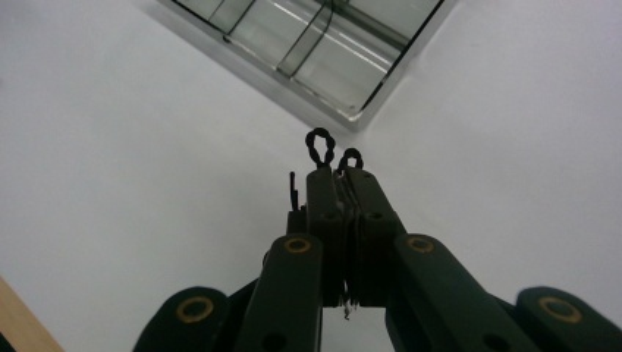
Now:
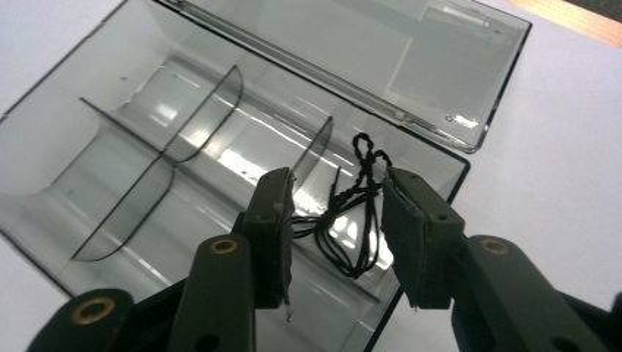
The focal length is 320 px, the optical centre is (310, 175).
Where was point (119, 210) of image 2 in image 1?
[229, 0]
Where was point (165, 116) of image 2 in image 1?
out of view
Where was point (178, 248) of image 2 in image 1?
[268, 33]
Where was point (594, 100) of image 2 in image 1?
out of view
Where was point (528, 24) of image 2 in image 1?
out of view
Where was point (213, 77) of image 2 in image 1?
out of view
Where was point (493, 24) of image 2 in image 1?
out of view
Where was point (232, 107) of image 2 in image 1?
out of view
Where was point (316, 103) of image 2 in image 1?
out of view
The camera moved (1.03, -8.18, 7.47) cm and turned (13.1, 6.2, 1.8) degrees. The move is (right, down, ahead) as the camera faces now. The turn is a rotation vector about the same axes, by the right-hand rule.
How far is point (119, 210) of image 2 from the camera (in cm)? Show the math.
In image 1: (229, 0)
Lens distortion: small
With the camera's turn undone = (229, 0) rotated by (-13.1, -6.2, -1.8) degrees = (196, 85)
Disparity in y = 85 - 210 = -125 px
Pixels from centre = 85 - 175 = -90 px
Depth = (focal length * move down - pixels from centre * move ahead) / disparity = (320 * (-8.18) - (-90) * 7.47) / (-125) = (-2617.6 - (-672.3)) / (-125) = -1945.3 / (-125) = 15.6 cm
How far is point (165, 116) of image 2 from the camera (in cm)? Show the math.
In image 1: out of view, so can't triangulate
Depth ≈ 18.6 cm
